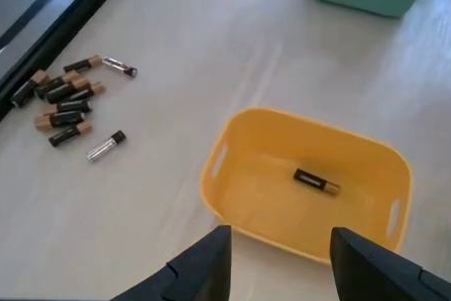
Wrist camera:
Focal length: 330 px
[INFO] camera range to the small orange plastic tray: 0.31 m
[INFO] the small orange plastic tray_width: 0.11 m
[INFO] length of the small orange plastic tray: 0.16 m
